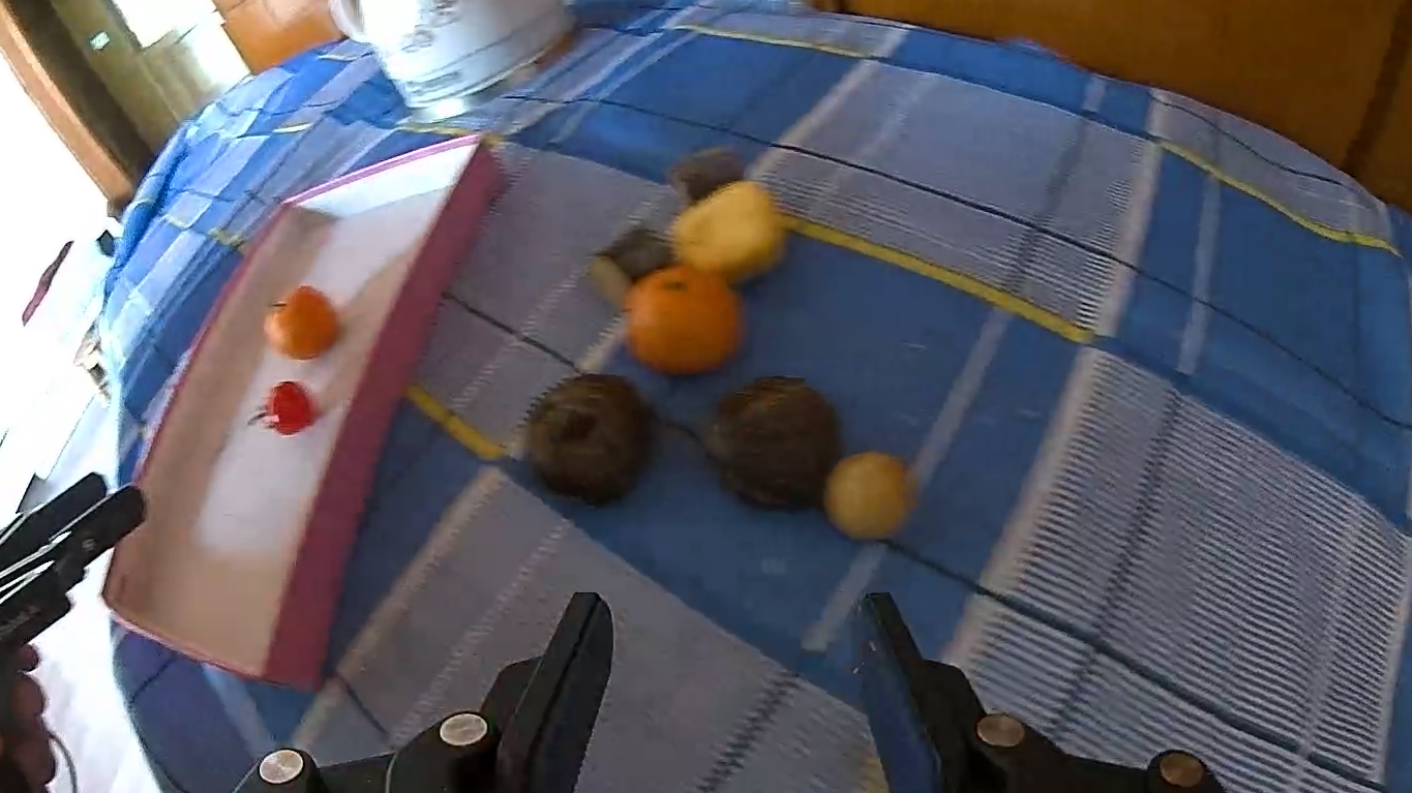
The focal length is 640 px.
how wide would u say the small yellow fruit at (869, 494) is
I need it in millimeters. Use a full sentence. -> Measured across, the small yellow fruit at (869, 494) comes to 26 millimeters.
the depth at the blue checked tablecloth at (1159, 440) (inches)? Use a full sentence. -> The z-distance from the camera to the blue checked tablecloth at (1159, 440) is 7.5 inches.
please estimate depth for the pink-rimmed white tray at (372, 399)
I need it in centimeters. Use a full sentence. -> From the viewpoint of this photo, the pink-rimmed white tray at (372, 399) is 23.9 centimeters away.
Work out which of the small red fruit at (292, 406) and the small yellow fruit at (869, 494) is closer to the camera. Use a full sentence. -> Looking at the small red fruit at (292, 406) and the small yellow fruit at (869, 494), the camera sits closer to the small yellow fruit.
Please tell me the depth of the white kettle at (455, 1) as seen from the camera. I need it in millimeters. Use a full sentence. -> The range from the camera to the white kettle at (455, 1) is 332 millimeters.
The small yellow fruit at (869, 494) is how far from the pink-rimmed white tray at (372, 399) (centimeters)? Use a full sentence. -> The vector from the pink-rimmed white tray at (372, 399) to the small yellow fruit at (869, 494) has a length of 20.3 centimeters.
